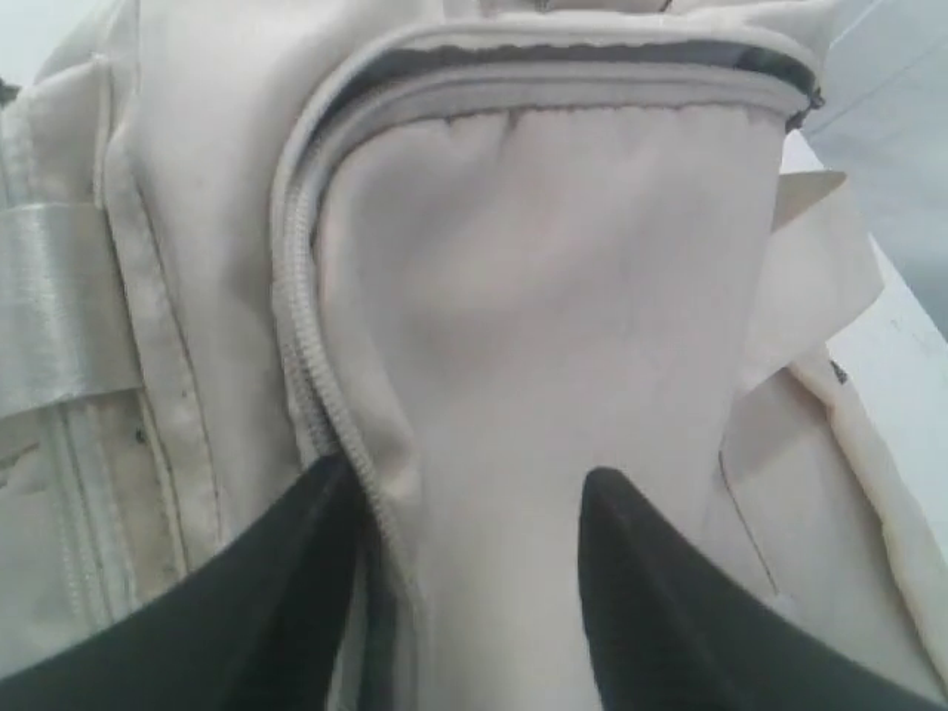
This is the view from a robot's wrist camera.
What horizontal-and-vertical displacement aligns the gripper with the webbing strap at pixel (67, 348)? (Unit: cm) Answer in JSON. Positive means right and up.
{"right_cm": -7, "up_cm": 2}
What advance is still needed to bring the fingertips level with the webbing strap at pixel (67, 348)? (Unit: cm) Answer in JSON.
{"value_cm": 2}
